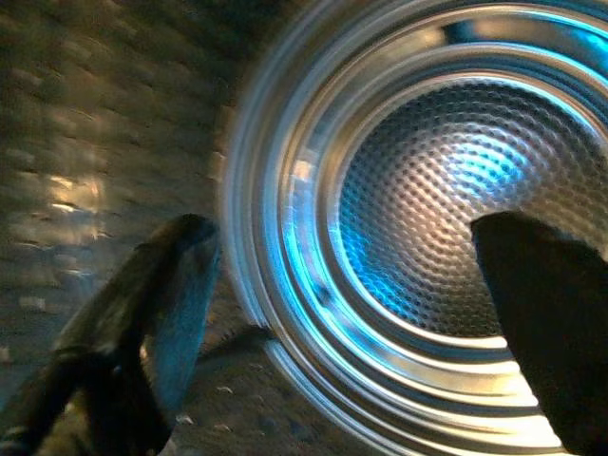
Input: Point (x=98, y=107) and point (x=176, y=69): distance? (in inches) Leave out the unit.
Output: 3.5
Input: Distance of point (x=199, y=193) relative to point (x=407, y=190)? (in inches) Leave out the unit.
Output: 10.3
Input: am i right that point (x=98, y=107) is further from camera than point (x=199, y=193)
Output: no
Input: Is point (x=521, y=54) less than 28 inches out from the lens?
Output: yes
